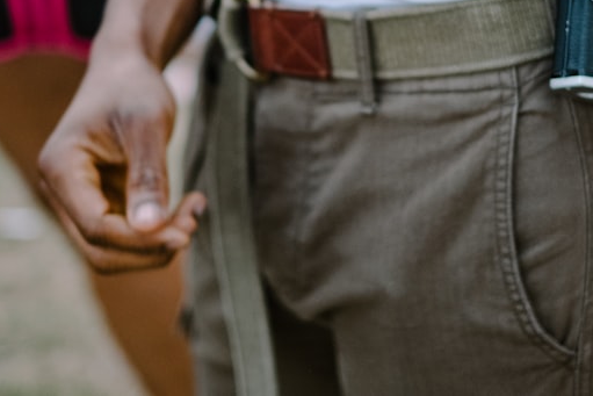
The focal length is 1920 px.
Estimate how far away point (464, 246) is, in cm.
104.9
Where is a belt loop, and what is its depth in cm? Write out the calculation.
Position in the image: (364, 63)
Edge pixels: (359, 11), (369, 115)
Span in the image = √((369 - 359)² + (115 - 11)²) = 104 px
Real span ≈ 5.8 cm
Depth = focal length · real span / span in the image = 1920 · 5.8 / 104 = 107.1 cm
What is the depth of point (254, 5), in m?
1.124
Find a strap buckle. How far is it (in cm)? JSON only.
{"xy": [237, 27], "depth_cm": 114.7}
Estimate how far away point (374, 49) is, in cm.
106.7
